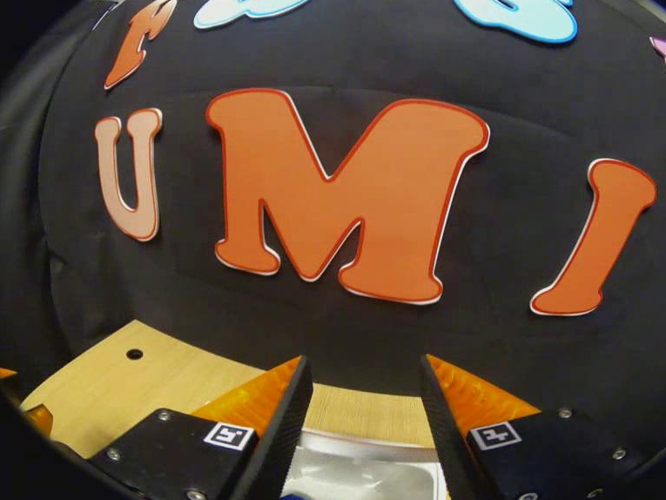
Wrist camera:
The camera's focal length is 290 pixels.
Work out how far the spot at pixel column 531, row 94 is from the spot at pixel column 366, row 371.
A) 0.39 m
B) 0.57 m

B) 0.57 m

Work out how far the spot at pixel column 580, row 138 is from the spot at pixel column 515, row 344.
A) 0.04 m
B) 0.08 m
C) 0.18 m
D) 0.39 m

D) 0.39 m

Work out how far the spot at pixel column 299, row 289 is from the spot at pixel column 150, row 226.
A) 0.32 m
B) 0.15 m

A) 0.32 m

